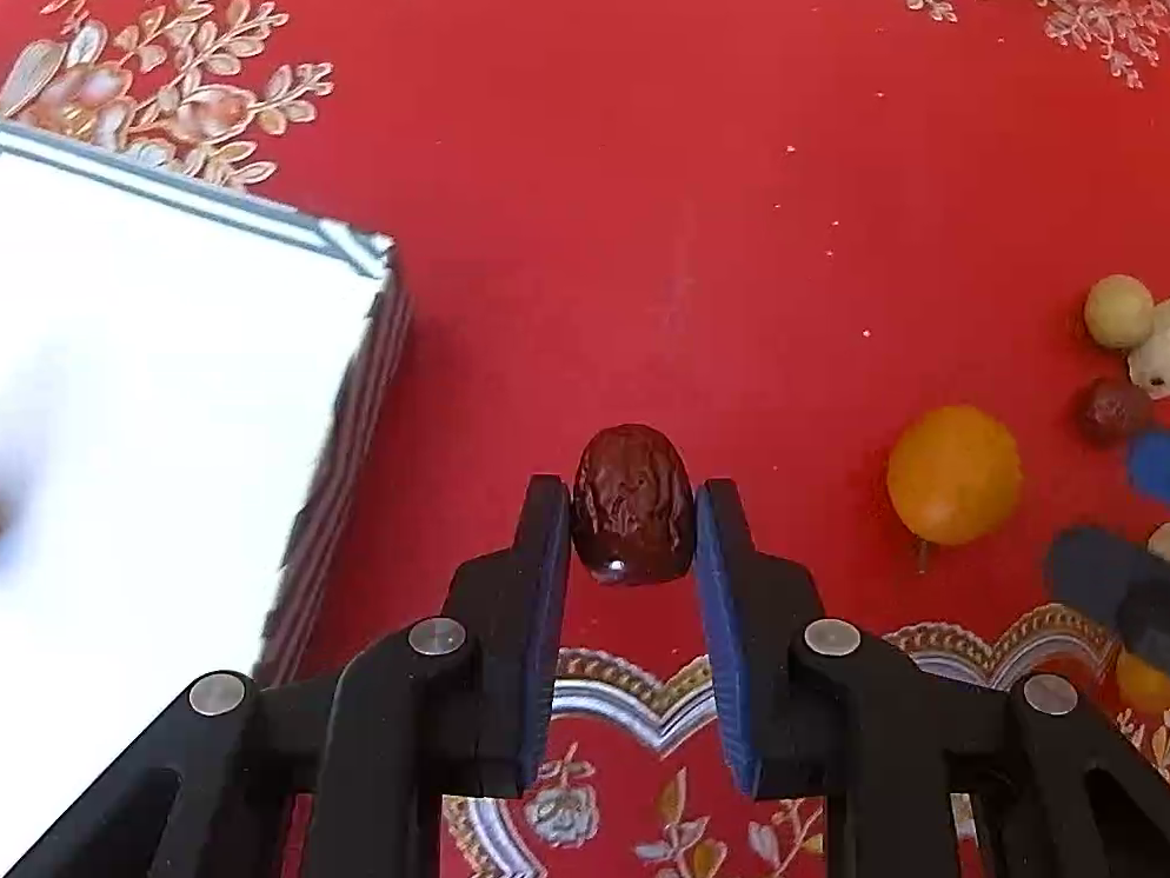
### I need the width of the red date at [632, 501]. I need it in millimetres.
approximately 20 millimetres

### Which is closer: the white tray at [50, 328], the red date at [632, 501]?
the red date

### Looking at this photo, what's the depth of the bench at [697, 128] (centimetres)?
approximately 19.6 centimetres

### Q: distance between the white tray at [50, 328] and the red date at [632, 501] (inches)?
approximately 6.2 inches

